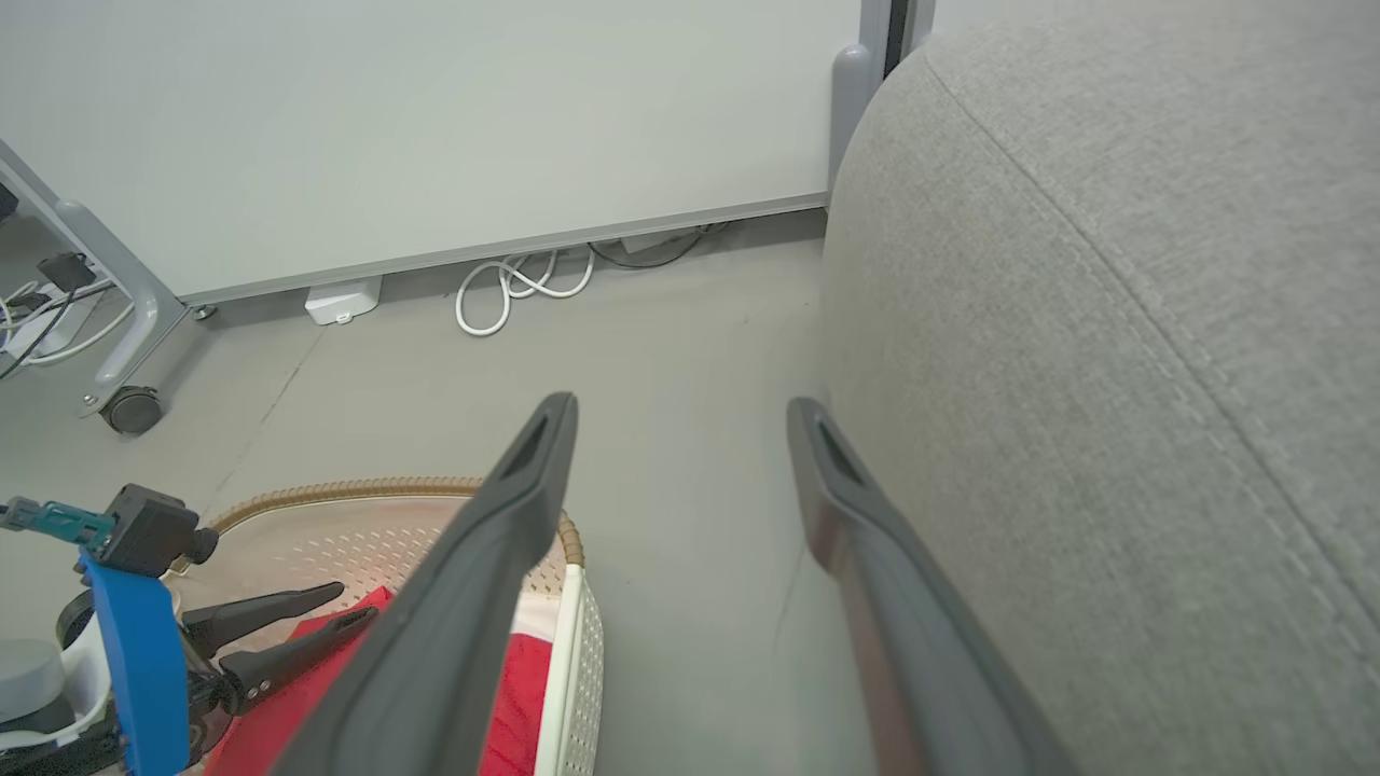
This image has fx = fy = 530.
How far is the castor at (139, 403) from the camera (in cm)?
62.3
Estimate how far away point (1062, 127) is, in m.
0.177
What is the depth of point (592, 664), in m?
0.316
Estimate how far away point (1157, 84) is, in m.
0.167
